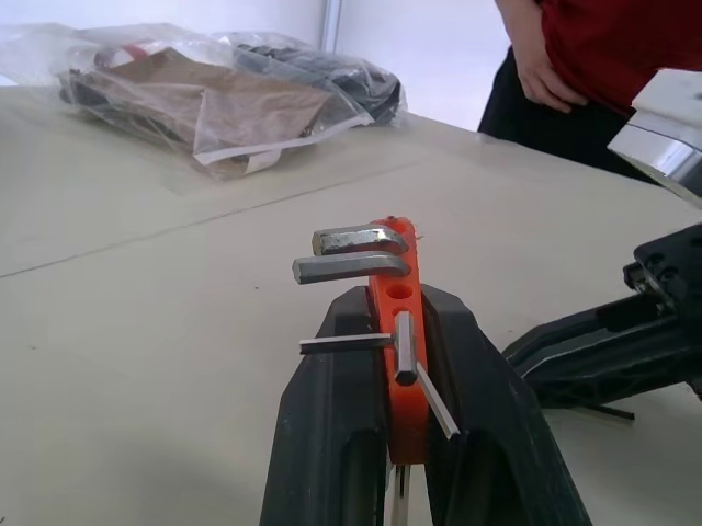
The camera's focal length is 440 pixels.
- How far away from the viewer does the spot at pixel column 405, row 437 sit?
- 6.8 centimeters.
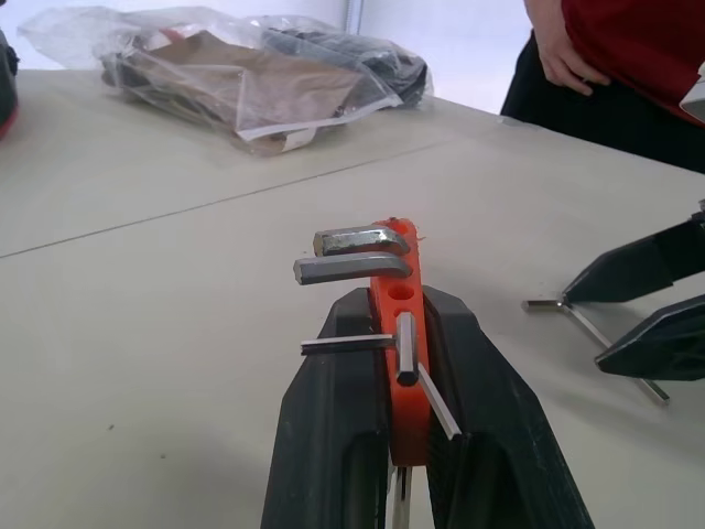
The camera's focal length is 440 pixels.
- How far away from the viewer does the raised hex key holder at column 397, row 331 sit?
- 7.3 centimeters.
